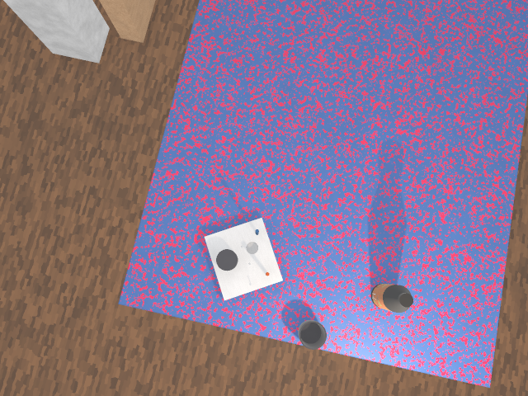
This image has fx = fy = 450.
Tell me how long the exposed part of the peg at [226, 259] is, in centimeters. 2.4 cm.
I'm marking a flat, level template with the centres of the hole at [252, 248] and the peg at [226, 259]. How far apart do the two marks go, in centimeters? 7.0 cm.
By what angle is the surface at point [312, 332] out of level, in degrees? 0 degrees.
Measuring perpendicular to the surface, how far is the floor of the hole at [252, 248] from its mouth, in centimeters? 1.3 cm.
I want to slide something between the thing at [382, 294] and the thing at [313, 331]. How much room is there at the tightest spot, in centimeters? 14.5 cm.
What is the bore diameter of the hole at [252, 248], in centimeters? 3.1 cm.
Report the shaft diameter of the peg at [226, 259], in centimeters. 5.4 cm.
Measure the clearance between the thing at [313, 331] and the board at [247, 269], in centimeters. 11.4 cm.
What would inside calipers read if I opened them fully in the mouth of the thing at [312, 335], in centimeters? 6.0 cm.
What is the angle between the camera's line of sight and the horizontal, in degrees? 80 degrees.
